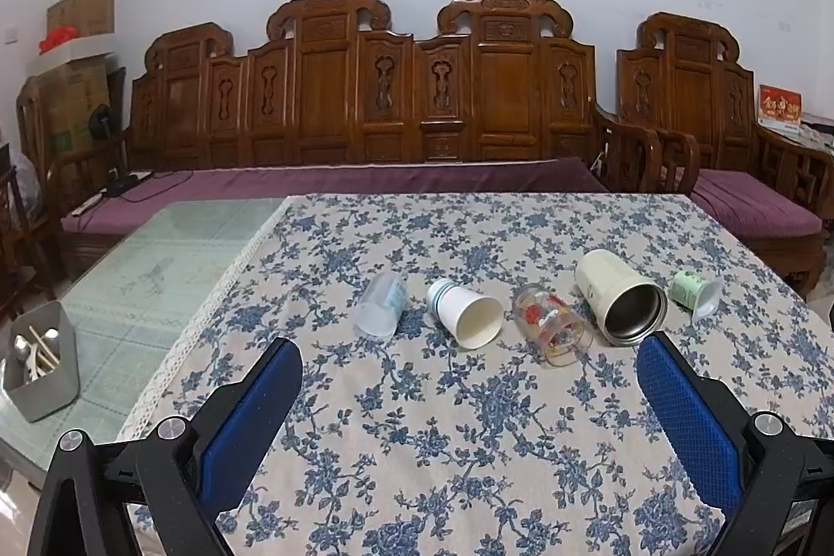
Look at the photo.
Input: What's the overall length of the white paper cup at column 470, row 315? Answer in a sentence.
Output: It measures roughly 3.9 inches.
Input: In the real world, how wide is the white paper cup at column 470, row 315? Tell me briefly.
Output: Maybe 2.3 inches.
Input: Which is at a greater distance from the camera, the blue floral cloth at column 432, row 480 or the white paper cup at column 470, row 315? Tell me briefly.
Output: The white paper cup, by depth.
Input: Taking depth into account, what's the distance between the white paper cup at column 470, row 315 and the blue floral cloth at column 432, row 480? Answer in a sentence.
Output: They're about 8.0 inches apart.
